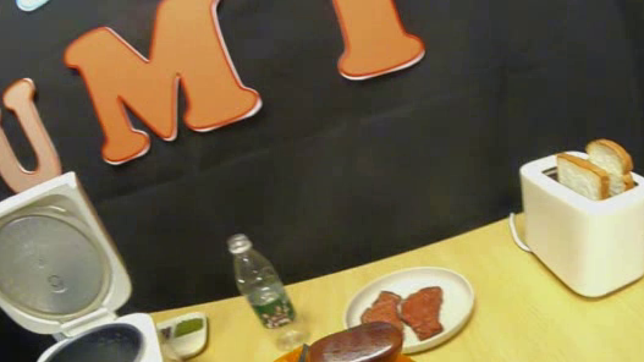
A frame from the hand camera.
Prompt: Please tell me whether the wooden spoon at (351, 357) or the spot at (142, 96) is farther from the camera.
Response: The spot at (142, 96).

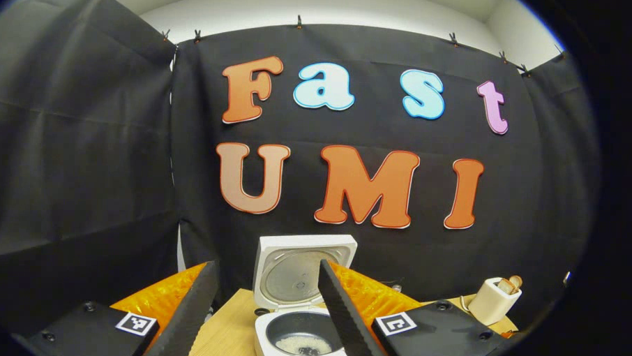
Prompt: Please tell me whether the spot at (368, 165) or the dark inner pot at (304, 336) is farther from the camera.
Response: The spot at (368, 165).

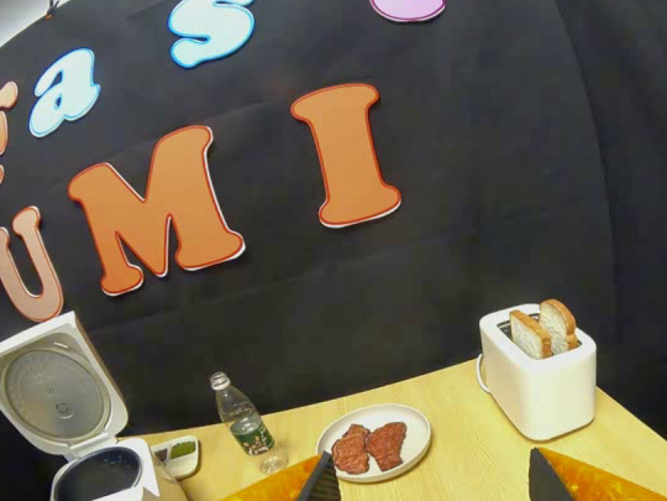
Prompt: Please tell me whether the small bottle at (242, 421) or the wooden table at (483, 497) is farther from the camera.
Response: The small bottle.

